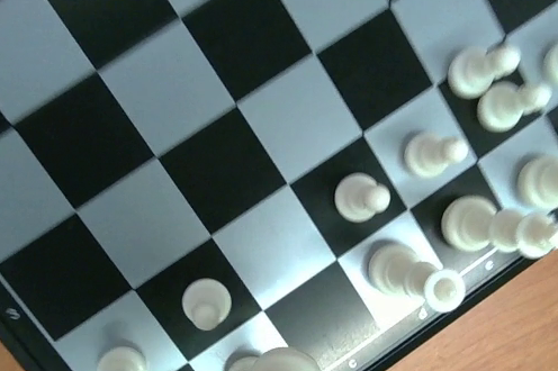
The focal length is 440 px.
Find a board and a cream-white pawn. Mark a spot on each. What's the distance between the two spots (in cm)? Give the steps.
Board: at (135, 136), depth ≈ 14.2 cm
Cream-white pawn: at (505, 102), depth ≈ 15.0 cm
Offset across the image ≈ 12.5 cm
Depth offset = 15.0 - 14.2 = 0.8 cm
Distance = √(offset across the image² + depth offset²) = √(12.5² + 0.8²) = 12.5 cm
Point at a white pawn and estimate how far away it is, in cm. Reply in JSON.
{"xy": [360, 198], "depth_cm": 14.1}
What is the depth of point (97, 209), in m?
0.14
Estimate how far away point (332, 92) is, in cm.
14.9
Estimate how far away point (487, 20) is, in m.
0.15
